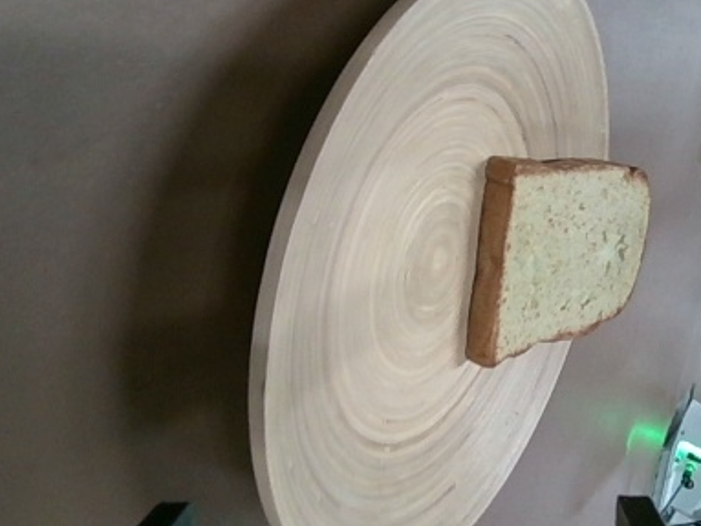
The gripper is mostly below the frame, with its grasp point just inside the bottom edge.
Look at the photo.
(1) The gripper needs to line up with the bread located at x=564, y=222; what side-to-side move does that take? Round it.
Solution: Right by 7 cm.
(2) How far forward until the jaws are level with the bread located at x=564, y=222? Round it.
Solution: 25 cm.
(3) How far should the fingers shift up or down, in the wrist frame, to be in line with the bread located at x=564, y=222? Round it.
Solution: Up by 5 cm.
